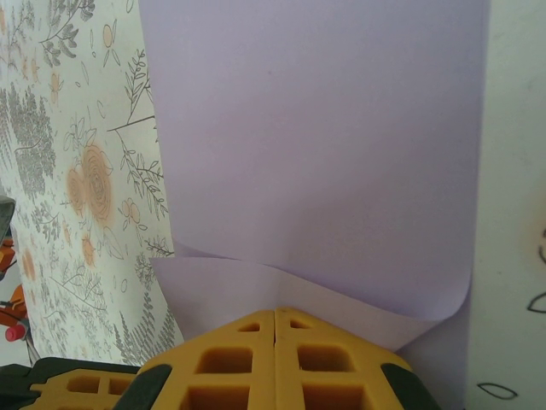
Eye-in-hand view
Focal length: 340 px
Of the two, pixel (142, 97) and pixel (242, 183), which is closest to the camera?
=> pixel (242, 183)
Of the two, pixel (180, 318) and pixel (75, 131), which is closest to the camera?
=> pixel (180, 318)
Of the two, pixel (297, 133) and pixel (148, 213), which is closest to the camera?
=> pixel (297, 133)
What's the 3D distance pixel (242, 183) to pixel (180, 318)?
=> approximately 71 mm
How much is the distance from pixel (142, 97) to pixel (75, 131)?
=> approximately 90 mm
Quick check: how far is pixel (148, 213) from pixel (297, 133)?
=> approximately 89 mm
what depth is pixel (426, 268) at
=> approximately 64 mm
